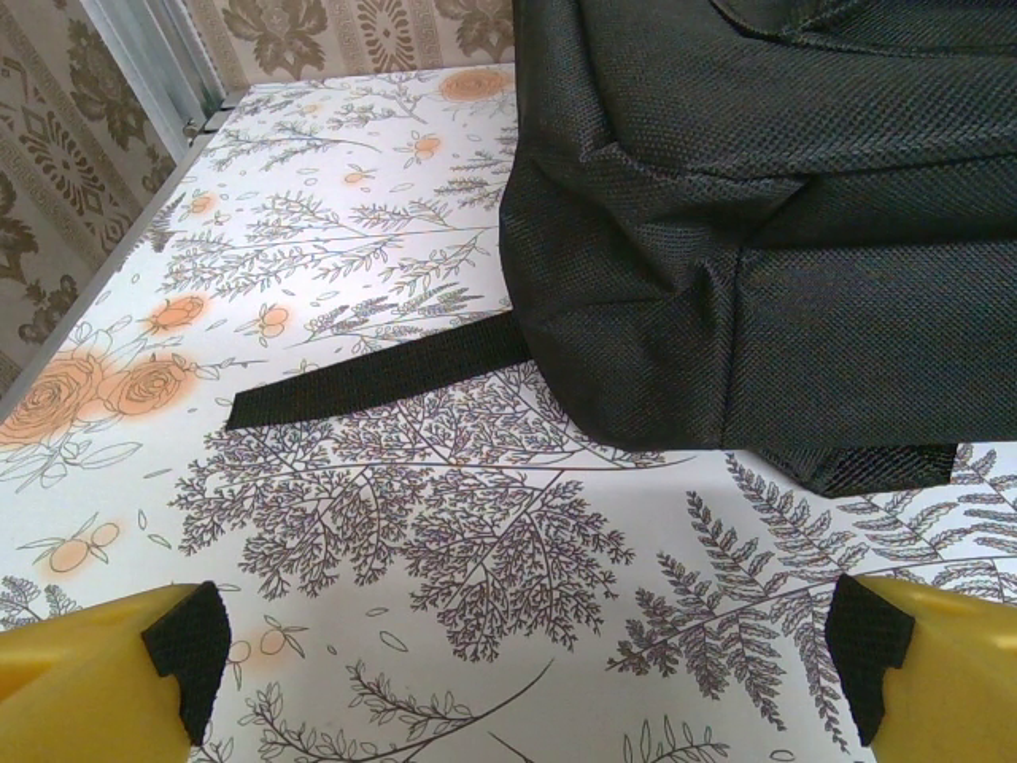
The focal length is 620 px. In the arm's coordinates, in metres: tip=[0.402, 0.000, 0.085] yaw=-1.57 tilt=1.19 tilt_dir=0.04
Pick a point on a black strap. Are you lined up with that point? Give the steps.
Black strap: pixel (382, 374)
Spot straight below the gripper: (555, 724)
Gap right in the picture ≈ -0.057 m
Gap up in the picture ≈ 0.113 m
Picture right, in the arm's axes = (cos(yaw), sin(yaw)) = (cos(-1.57), sin(-1.57)) = (0.001, -1.000)
Picture up, in the arm's axes = (-sin(yaw), cos(yaw)) = (1.000, 0.001)
Move = gap right * picture right + gap up * picture up = -0.057 * (0.001, -1.000) + 0.113 * (1.000, 0.001) = (0.113, 0.057) m
New position = tip + move = (0.402, 0.000) + (0.113, 0.057) = (0.515, 0.057) m
Length of the move = sqrt(0.113^2 + 0.057^2) = 0.127 m
Lined up (within 0.02 m)? 0.127 >= 0.02, so no
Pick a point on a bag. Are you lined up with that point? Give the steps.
Bag: pixel (761, 223)
Spot straight below the gripper: (555, 724)
Gap right in the picture ≈ 0.048 m
Gap up in the picture ≈ 0.063 m
Picture right, in the arm's axes = (cos(yaw), sin(yaw)) = (cos(-1.57), sin(-1.57)) = (0.001, -1.000)
Picture up, in the arm's axes = (-sin(yaw), cos(yaw)) = (1.000, 0.001)
Move = gap right * picture right + gap up * picture up = 0.048 * (0.001, -1.000) + 0.063 * (1.000, 0.001) = (0.063, -0.048) m
New position = tip + move = (0.402, 0.000) + (0.063, -0.048) = (0.465, -0.048) m
Length of the move = sqrt(0.063^2 + (-0.048)^2) = 0.079 m
Lined up (within 0.02 m)? 0.079 >= 0.02, so no
